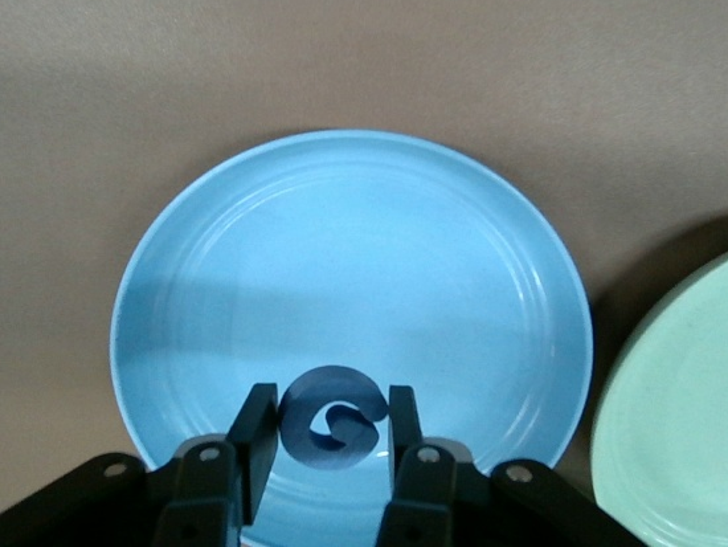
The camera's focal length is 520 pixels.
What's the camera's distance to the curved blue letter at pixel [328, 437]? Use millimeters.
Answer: Depth: 155 mm.
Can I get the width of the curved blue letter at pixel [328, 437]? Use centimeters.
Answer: The curved blue letter at pixel [328, 437]: about 3.0 cm.
